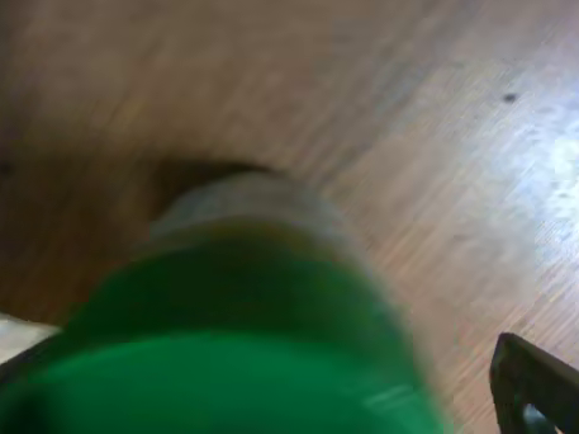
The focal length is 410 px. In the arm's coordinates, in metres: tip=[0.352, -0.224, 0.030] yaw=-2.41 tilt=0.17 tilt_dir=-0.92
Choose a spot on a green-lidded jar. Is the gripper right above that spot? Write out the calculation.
Green-lidded jar: pixel (236, 336)
Where the gripper would land: (286, 282)
Error right in the image ≈ -0.005 m
Error up in the image ≈ 0.034 m, ignoring height (the point only appears below the landing spot because of the viewpoint)
Image right, in the arm's axes = (cos(yaw), sin(yaw)) = (cos(-2.41), sin(-2.41)) = (-0.744, -0.668)
Image up, in the arm's axes = (-sin(yaw), cos(yaw)) = (0.668, -0.744)
Move = error right × image right + error up × image up = -0.005 × (-0.744, -0.668) + 0.034 × (0.668, -0.744) = (0.026, -0.022) m
Goal = tip + move = (0.352, -0.224) + (0.026, -0.022) = (0.378, -0.246) m
Length of the move = √(0.026² + (-0.022)²) = 0.034 m
Lined up (within 0.02 m)? 0.034 ≥ 0.02, so no
